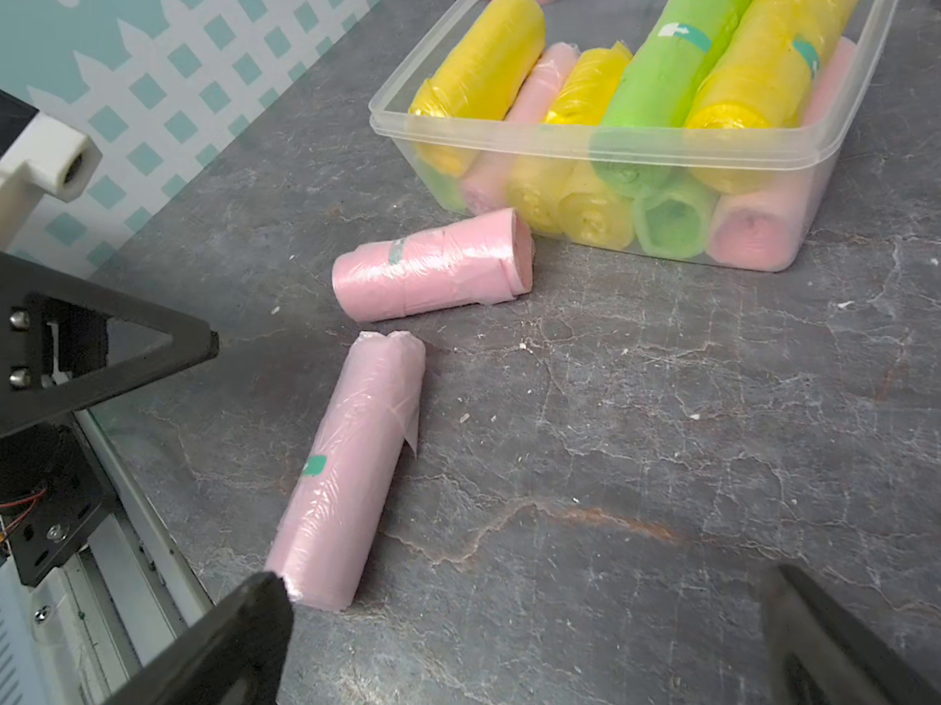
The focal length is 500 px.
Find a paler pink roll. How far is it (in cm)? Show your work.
Pixel: (325, 537)
Endpoints: (311, 451), (389, 482)
Apparent span = √((389 - 311)² + (482 - 451)²) = 84 px
True span ≈ 4.4 cm
Distance = focal length × true span / apparent span = 500 × 4.4 / 84 = 26.2 cm
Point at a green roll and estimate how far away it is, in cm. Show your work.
Pixel: (671, 214)
Endpoints: (632, 207), (710, 222)
Apparent span = √((710 - 632)² + (222 - 207)²) = 79 px
True span ≈ 4.3 cm
Distance = focal length × true span / apparent span = 500 × 4.3 / 79 = 27.2 cm
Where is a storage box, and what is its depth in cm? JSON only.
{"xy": [764, 164], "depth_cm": 21.3}
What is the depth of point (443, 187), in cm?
37.6
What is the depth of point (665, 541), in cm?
22.8
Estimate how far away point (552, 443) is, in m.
0.274
